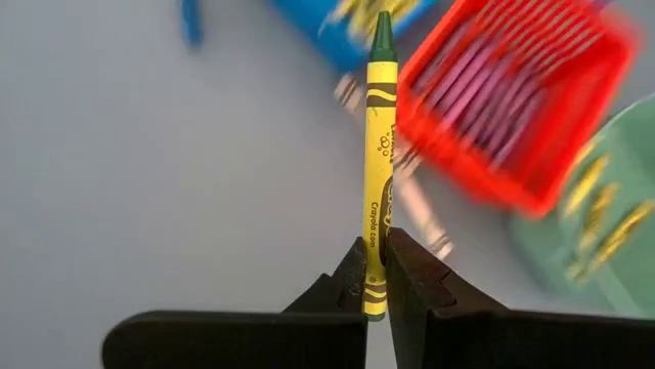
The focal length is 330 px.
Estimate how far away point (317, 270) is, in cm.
20.6
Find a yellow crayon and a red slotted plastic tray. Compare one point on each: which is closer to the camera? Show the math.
Yellow crayon: at (383, 57), depth: about 8.7 cm
Red slotted plastic tray: at (574, 41), depth: about 23.5 cm
Depths: 8.7 < 23.5
Closer to the camera: yellow crayon
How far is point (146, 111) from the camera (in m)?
0.198
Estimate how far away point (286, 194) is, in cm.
20.8
